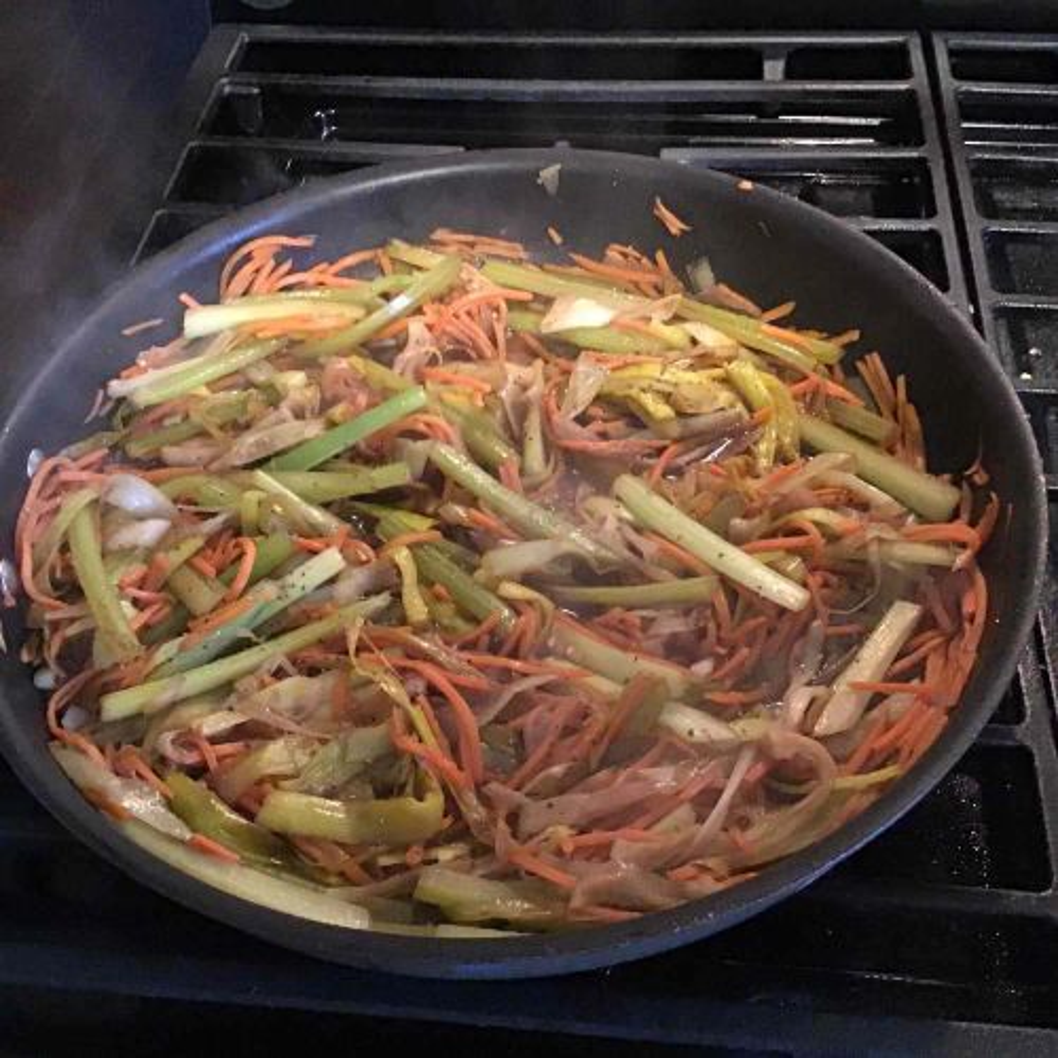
How far off is the shredded carrot near column 540, row 868 from the celery stick near column 225, row 667, in metres? Round it. Leave out the unit. 0.12
Can you tell how far the shredded carrot near column 540, row 868 is from the camera, in metres? Round it. Leave out the unit. 0.56
How far does the celery stick near column 225, row 667 extend at its longest, in metres? Round it. Leave out the unit. 0.09
